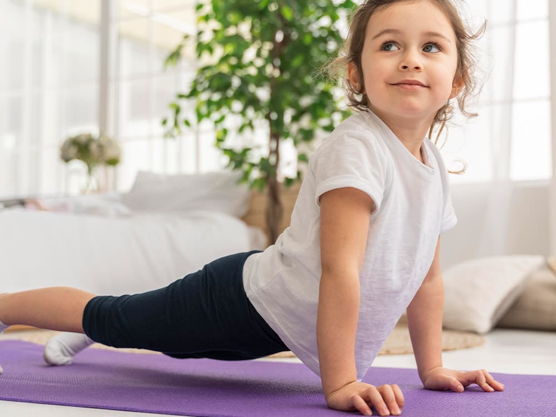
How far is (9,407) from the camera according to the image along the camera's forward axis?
0.97 metres

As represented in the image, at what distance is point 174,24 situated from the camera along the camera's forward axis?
14.8 ft

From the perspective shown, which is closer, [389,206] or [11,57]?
[389,206]

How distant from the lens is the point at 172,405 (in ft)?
3.23

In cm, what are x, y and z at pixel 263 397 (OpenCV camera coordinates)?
(-2, 26, 110)

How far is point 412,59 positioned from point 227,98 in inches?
91.7

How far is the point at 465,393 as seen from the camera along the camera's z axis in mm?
1136

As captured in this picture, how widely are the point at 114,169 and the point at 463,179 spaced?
210cm

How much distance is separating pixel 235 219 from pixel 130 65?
177 centimetres

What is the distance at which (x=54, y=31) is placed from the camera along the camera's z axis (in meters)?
4.80

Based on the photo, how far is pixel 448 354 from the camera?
189cm

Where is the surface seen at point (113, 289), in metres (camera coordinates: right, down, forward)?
(-0.55, 0.27, 2.60)

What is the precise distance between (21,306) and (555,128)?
8.13ft

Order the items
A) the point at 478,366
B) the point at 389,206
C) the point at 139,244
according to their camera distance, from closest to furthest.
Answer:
1. the point at 389,206
2. the point at 478,366
3. the point at 139,244

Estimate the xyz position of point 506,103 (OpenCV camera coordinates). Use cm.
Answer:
(92, -42, 323)

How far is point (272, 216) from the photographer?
11.4 feet

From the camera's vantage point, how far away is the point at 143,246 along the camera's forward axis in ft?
8.96

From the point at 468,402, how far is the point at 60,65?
4246 mm

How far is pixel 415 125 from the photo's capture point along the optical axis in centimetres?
113

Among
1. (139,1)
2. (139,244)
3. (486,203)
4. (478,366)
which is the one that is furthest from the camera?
(139,1)

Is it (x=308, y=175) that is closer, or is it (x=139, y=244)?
(x=308, y=175)

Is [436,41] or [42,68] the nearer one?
[436,41]

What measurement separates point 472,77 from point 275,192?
2234mm
